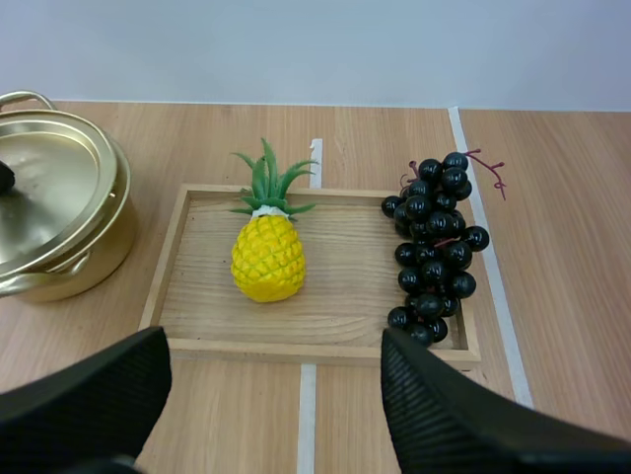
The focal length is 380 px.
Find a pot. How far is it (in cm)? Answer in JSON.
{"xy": [66, 209], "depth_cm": 29.4}
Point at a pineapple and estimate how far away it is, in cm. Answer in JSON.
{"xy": [268, 267], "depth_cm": 27.9}
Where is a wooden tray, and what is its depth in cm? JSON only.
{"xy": [331, 323], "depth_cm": 31.4}
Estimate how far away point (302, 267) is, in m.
0.30
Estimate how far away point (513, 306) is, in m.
0.33
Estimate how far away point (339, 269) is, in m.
0.34
